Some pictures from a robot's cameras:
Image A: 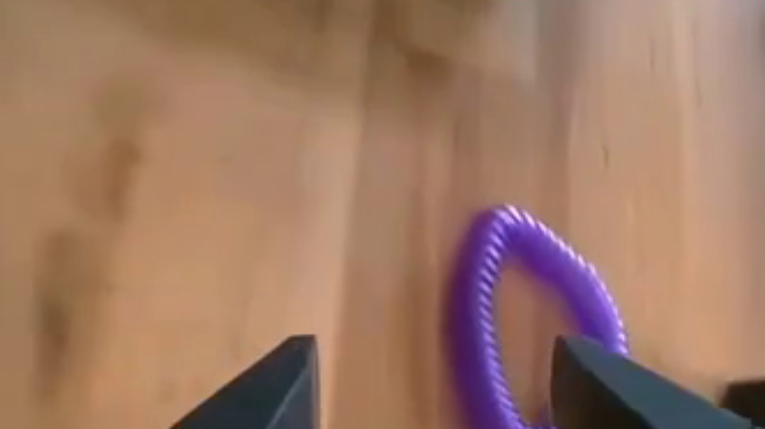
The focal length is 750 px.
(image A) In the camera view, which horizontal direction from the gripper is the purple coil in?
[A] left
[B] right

B

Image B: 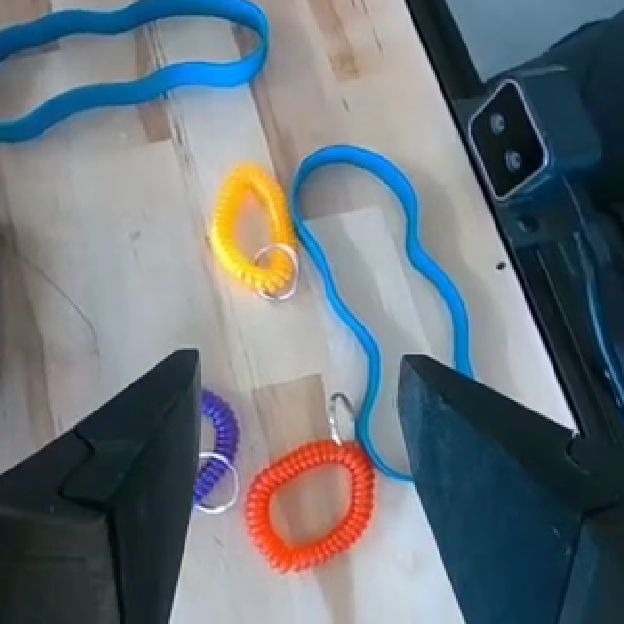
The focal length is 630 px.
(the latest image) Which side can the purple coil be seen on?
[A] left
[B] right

A

